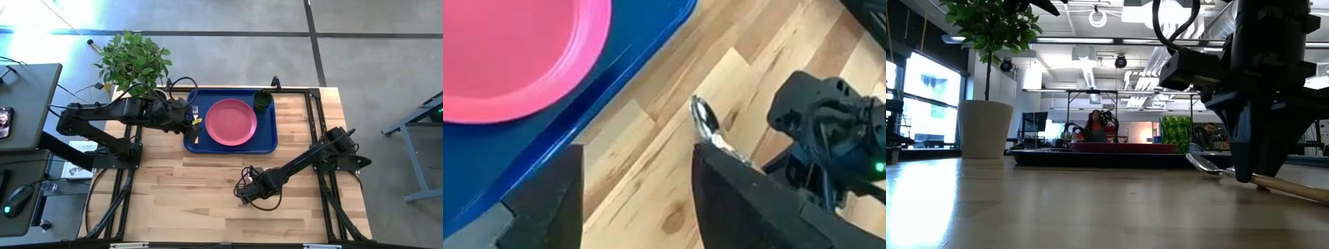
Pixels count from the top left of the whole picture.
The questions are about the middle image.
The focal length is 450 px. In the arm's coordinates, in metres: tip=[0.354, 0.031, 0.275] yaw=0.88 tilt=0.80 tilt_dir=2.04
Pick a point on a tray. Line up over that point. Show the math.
Tray: at (640, 0)
Where the gripper would land: (480, 232)
Error right in the image ≈ 0.144 m
Error up in the image ≈ 0.243 m
Image right, in the arm's axes = (cos(yaw), sin(yaw)) = (cos(0.88), sin(0.88)) = (0.637, 0.771)
Image up, in the arm's axes = (-sin(yaw), cos(yaw)) = (-0.771, 0.637)
Move = error right × image right + error up × image up = 0.144 × (0.637, 0.771) + 0.243 × (-0.771, 0.637) = (-0.096, 0.266) m
New position = tip + move = (0.354, 0.031) + (-0.096, 0.266) = (0.258, 0.297) m
Length of the move = √((-0.096)² + 0.266²) = 0.283 m
Lined up before the move (within 0.02 m)? 0.283 ≥ 0.02, so no
